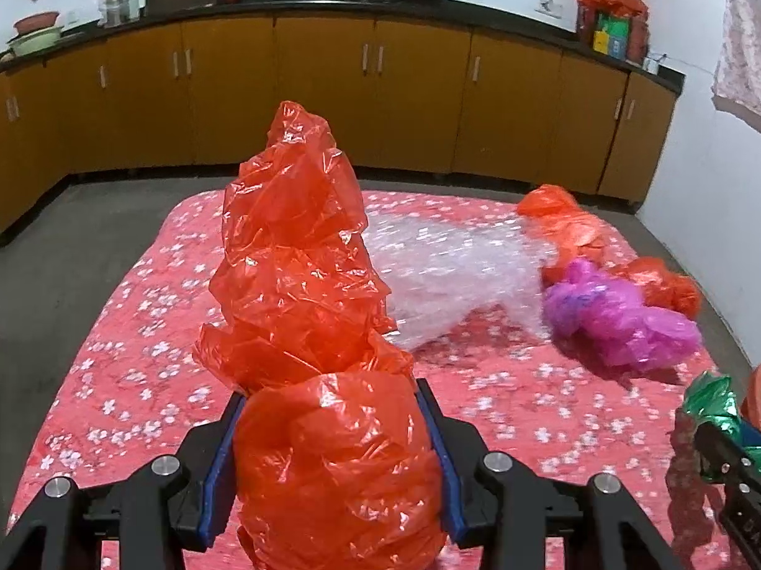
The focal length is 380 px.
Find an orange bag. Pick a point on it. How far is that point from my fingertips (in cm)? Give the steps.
Where the fingertips would meet: pixel (334, 395), depth ~ 13.1 cm
Orange bag: pixel (339, 474), depth ~ 7.6 cm
Forward = object depth - fingertip depth = 7.6 - 13.1 = -5.5 cm
Right of the fingertips ~ 0.1 cm
Down from the fingertips ~ 0.4 cm
Distance = sqrt(forward**2 + right**2 + down**2) = sqrt((-5.5)**2 + 0.1**2 + 0.4**2) = 5.5 cm
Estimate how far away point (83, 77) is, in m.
1.205
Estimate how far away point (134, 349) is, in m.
0.238
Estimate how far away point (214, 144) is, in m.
1.473
